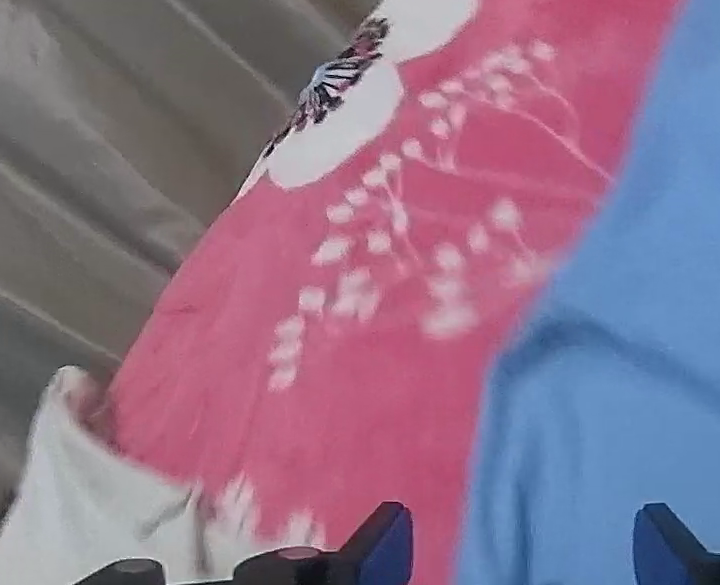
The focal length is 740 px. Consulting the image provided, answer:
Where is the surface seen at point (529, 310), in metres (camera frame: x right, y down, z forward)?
(0.057, 0.006, 0.249)

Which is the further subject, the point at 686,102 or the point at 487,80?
the point at 487,80

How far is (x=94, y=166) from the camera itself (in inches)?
47.29

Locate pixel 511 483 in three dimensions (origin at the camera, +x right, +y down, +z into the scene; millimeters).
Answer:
(45, 58, 218)

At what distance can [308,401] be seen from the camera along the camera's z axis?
0.310 meters

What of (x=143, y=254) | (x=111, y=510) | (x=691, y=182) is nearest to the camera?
(x=691, y=182)

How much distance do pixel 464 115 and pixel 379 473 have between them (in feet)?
0.571

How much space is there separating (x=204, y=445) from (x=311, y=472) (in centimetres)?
8.2

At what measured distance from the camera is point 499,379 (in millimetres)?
242

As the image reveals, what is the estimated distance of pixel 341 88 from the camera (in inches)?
17.58

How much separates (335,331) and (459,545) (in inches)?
4.94

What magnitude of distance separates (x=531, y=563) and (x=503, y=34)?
0.874 feet

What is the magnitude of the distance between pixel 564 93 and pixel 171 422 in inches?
9.84

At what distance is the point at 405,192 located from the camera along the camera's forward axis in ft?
1.118

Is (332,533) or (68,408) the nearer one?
(332,533)

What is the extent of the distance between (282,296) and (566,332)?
16.9 cm

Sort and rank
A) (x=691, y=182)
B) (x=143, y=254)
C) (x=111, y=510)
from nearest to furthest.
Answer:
(x=691, y=182) → (x=111, y=510) → (x=143, y=254)

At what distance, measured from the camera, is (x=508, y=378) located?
240 millimetres

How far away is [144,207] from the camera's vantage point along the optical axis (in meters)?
1.262

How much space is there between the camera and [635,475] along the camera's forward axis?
7.61 inches

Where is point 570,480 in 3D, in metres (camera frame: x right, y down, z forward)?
(0.061, 0.055, 0.207)

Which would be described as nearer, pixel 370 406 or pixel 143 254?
pixel 370 406

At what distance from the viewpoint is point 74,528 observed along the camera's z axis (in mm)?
346
